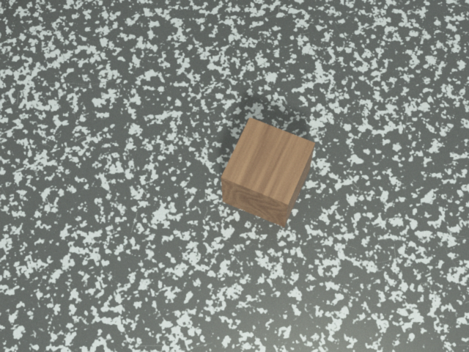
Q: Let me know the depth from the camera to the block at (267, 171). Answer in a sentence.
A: I'd estimate 20.3 inches.
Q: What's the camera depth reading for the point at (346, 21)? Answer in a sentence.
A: It's about 23.9 inches away.
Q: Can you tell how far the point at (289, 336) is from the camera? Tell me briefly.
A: Depth: 20.6 inches.
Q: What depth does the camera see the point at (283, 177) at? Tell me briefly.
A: Somewhere near 20.2 inches.
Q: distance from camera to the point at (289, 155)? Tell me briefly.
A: About 20.4 inches from the camera.
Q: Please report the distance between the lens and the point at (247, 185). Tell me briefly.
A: Somewhere near 20.2 inches.
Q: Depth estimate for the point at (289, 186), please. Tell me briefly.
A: Somewhere near 20.1 inches.
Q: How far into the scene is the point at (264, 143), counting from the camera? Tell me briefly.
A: 20.6 inches, roughly.
